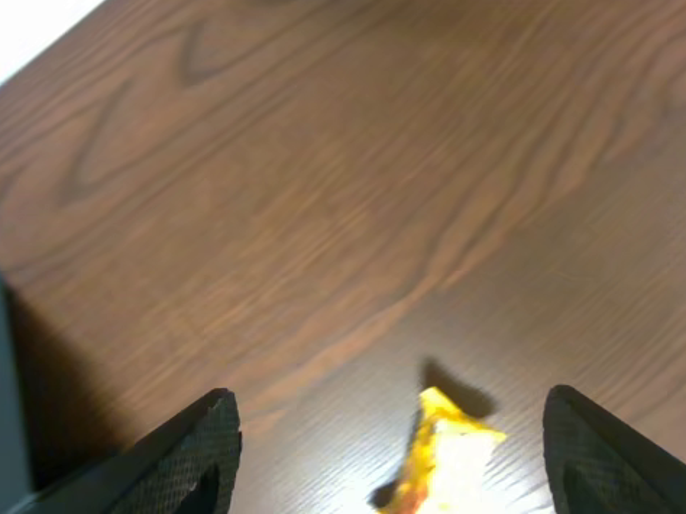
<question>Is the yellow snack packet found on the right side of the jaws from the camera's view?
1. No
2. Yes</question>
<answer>2. Yes</answer>
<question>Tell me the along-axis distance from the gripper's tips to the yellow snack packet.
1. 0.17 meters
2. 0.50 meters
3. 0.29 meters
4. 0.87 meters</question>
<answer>1. 0.17 meters</answer>
